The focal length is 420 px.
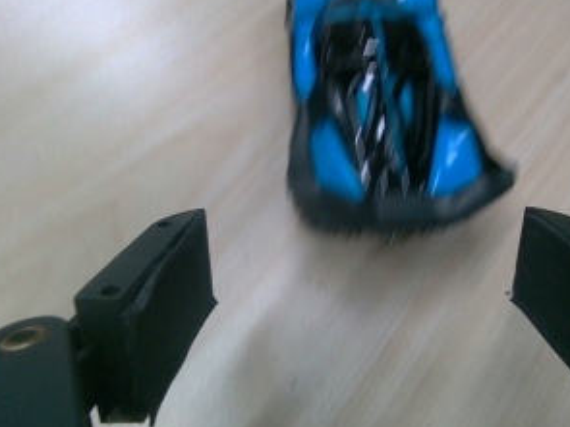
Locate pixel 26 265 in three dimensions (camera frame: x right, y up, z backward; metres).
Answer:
(-0.087, -0.018, -0.149)

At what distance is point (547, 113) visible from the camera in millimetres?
165

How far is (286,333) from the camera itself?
13.2 centimetres

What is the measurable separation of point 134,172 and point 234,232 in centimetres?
4.8

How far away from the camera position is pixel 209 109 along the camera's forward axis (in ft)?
0.584

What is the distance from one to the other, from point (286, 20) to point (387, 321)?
5.67 inches

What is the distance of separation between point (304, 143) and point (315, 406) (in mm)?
78

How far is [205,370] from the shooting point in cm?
12.9

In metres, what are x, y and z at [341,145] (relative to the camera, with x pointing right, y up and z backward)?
(0.017, 0.021, -0.126)

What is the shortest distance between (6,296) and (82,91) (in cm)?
9.1

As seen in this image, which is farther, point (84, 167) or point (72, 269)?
point (84, 167)

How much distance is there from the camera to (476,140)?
12.1cm

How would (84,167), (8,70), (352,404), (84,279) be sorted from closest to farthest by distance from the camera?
(352,404)
(84,279)
(84,167)
(8,70)

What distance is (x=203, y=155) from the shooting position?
16.7 centimetres

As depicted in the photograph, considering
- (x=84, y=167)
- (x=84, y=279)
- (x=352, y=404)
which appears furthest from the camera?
(x=84, y=167)

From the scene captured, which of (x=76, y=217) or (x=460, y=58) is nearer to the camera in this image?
(x=76, y=217)

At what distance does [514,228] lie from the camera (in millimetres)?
142

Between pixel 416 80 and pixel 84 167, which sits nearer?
pixel 416 80

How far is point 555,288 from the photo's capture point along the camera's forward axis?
75 millimetres

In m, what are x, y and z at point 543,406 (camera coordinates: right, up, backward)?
(0.075, -0.056, -0.115)

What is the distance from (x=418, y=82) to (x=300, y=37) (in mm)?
49

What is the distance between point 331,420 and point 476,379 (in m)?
0.045

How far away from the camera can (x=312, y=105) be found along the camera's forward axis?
0.137m
